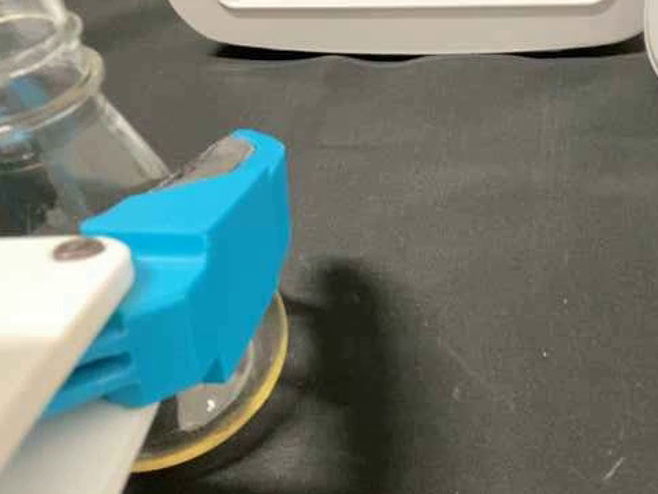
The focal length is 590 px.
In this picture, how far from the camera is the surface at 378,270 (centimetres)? 22.6
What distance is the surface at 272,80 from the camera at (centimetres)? 34.2
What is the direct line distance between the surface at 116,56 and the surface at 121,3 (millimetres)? 85
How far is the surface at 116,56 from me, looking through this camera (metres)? 0.394
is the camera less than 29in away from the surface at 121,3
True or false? True.
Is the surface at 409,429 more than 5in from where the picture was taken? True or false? True.
